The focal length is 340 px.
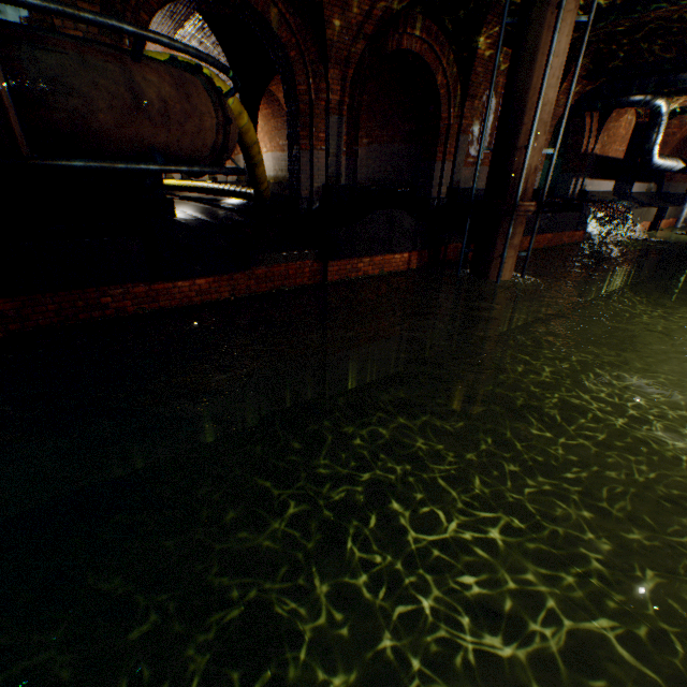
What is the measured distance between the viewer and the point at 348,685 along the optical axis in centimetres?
465

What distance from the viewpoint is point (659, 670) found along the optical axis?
15.8 feet

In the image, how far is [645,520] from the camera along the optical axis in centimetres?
720

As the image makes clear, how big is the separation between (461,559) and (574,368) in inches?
368

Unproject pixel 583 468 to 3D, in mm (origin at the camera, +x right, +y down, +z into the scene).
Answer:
(5909, 3080, 8461)

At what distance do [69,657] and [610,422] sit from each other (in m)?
12.7

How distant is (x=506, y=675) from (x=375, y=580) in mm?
2145

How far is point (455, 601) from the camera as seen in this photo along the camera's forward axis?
5684mm

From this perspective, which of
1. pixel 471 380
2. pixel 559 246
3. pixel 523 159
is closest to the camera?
pixel 523 159

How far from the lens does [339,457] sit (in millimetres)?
7930

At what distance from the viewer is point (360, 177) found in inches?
598

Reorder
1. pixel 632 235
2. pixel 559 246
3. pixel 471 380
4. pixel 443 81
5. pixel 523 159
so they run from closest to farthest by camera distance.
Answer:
1. pixel 523 159
2. pixel 471 380
3. pixel 443 81
4. pixel 559 246
5. pixel 632 235

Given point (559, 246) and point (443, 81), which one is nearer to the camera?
point (443, 81)

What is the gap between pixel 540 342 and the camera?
13.6 meters

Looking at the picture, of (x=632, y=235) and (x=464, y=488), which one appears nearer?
(x=464, y=488)

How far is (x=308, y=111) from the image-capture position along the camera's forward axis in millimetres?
8211

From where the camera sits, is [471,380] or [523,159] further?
[471,380]

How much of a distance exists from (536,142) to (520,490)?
7.42 m

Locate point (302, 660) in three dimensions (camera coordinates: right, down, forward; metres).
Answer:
(-0.58, 4.42, 4.79)

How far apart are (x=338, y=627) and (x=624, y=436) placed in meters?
8.90

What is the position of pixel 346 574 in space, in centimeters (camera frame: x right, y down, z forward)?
(5, 402, 598)

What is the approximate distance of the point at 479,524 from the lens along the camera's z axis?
686 centimetres

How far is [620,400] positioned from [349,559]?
10.5 metres
